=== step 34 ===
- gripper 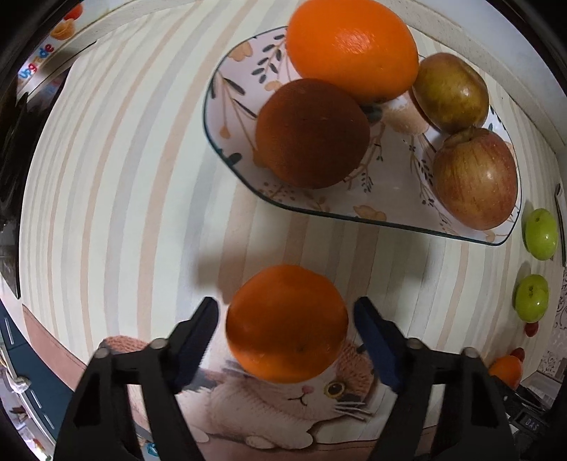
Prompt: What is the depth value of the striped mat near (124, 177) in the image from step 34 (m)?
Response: 0.134 m

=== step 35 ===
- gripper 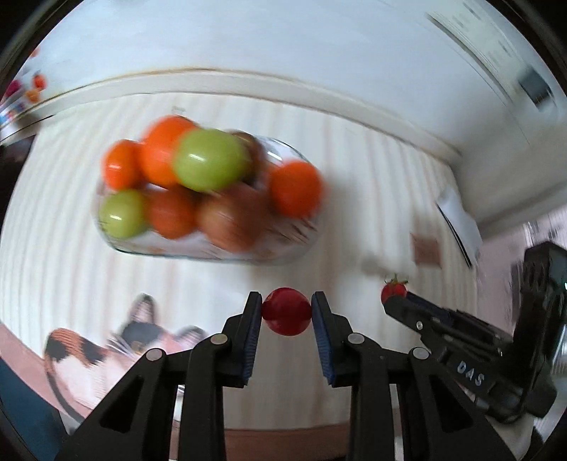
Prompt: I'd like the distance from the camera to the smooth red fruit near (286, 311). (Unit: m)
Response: 0.110 m

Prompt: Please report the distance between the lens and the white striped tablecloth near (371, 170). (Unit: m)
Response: 0.319 m

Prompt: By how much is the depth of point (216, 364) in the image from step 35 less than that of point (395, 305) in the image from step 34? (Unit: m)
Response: 0.071 m

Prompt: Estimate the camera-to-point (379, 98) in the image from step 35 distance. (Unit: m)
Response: 0.297 m

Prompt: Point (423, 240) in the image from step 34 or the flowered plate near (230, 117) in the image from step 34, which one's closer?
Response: the flowered plate near (230, 117) in the image from step 34

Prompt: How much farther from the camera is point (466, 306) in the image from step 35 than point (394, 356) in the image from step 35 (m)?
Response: 0.241 m

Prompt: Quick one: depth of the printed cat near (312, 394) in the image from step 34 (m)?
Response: 0.133 m

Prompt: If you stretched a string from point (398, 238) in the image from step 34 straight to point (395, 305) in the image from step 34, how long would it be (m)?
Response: 0.047 m

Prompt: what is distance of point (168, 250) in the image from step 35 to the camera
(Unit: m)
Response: 0.204 m

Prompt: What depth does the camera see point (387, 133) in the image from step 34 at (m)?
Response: 0.128 m

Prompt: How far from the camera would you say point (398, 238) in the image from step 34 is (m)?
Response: 0.135 m

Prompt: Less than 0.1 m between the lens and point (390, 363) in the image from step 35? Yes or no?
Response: yes

